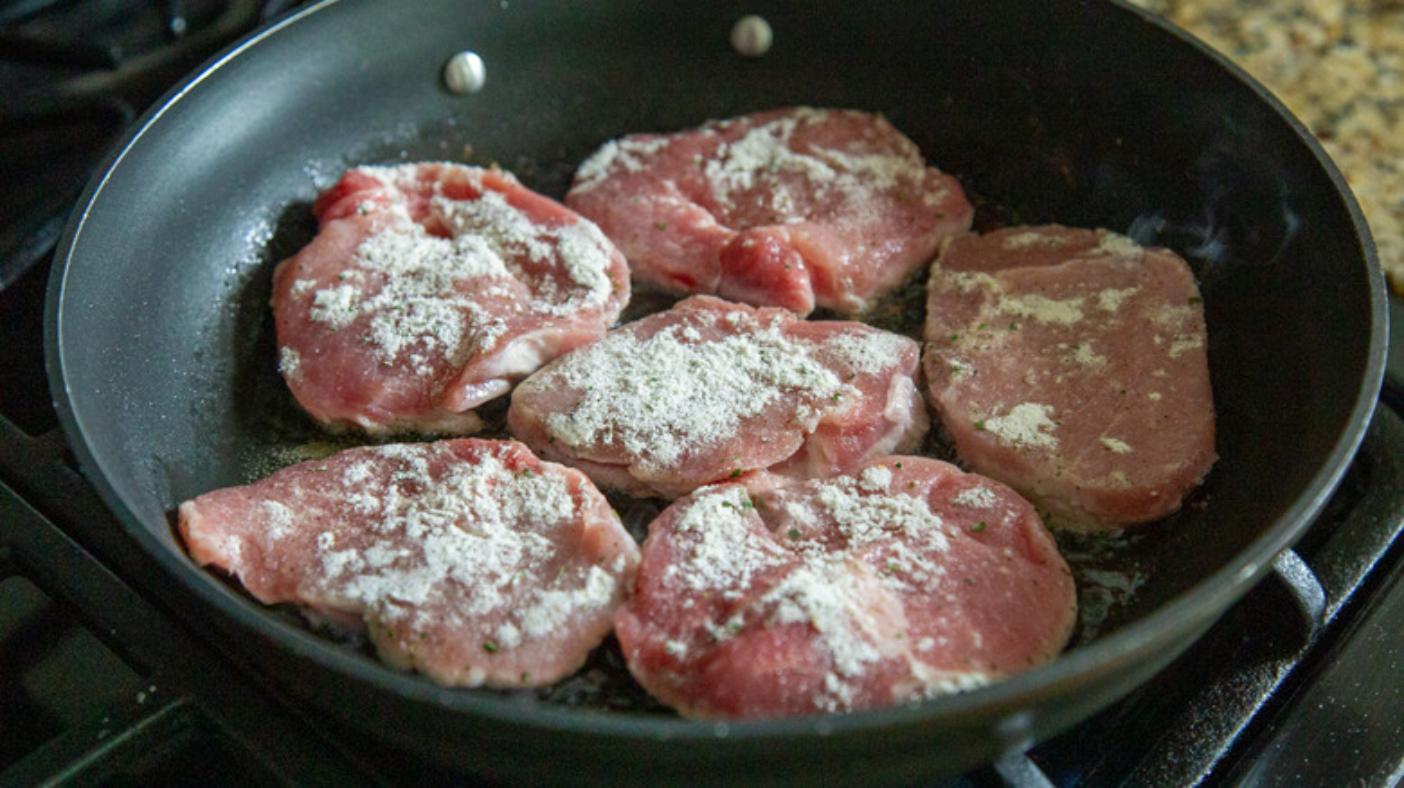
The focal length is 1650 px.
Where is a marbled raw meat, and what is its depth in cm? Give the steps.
Pixel: (432, 555)
Edge pixels: (180, 515), (630, 583)
Span in the image = sqrt((630 - 180)**2 + (583 - 515)**2) = 455 px
Actual span ~ 10.0 cm
Distance = focal length * actual span / span in the image = 1650 * 10.0 / 455 = 36.3 cm
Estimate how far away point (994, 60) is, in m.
0.46
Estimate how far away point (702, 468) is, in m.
0.38
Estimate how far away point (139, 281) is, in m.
0.40
